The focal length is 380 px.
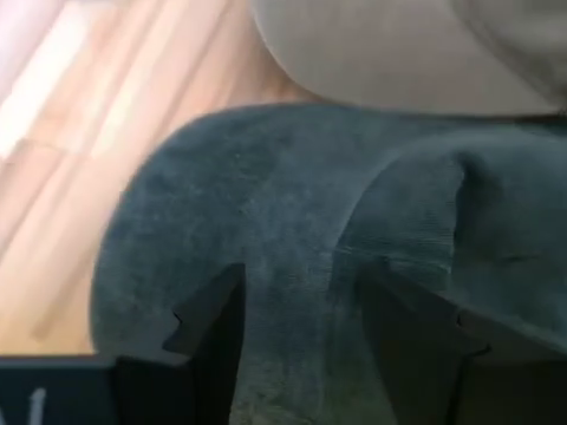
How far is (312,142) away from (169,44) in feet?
0.378

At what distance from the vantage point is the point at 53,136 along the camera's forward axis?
18.7 cm

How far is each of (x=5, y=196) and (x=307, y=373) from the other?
163 millimetres

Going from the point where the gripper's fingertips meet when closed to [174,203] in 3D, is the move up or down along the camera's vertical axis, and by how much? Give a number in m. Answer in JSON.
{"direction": "up", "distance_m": 0.023}

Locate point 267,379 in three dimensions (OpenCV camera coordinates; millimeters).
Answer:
(-5, 50, 114)

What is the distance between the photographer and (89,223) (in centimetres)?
17.0

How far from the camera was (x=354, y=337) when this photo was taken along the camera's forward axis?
0.110m

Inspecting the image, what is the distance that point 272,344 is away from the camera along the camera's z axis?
11.5 centimetres

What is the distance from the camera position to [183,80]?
0.196m

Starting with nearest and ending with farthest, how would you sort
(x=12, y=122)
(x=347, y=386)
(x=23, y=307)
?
(x=347, y=386) < (x=23, y=307) < (x=12, y=122)

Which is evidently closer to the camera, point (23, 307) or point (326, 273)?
point (326, 273)

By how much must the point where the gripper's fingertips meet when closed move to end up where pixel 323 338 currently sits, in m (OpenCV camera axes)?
(0.005, 0.016, 0.002)

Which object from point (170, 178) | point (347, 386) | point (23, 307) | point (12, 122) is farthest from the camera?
point (12, 122)

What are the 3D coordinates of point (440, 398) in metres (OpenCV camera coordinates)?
(0.027, 0.033, 0.067)

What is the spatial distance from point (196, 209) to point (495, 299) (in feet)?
0.332

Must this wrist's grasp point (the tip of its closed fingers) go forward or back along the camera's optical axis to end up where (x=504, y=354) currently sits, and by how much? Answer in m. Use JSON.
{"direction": "back", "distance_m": 0.050}

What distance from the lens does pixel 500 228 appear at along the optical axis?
0.403 feet

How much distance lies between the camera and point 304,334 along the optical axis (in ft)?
0.370

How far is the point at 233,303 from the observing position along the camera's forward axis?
8.4 cm

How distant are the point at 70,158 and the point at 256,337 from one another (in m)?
0.133

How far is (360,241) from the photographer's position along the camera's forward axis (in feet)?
0.378

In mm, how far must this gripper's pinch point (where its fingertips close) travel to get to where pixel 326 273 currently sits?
9

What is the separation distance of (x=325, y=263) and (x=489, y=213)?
55 mm

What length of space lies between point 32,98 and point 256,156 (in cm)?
14.0

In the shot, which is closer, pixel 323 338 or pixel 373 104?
pixel 323 338

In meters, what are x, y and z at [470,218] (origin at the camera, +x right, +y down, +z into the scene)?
(0.059, 0.002, 0.122)
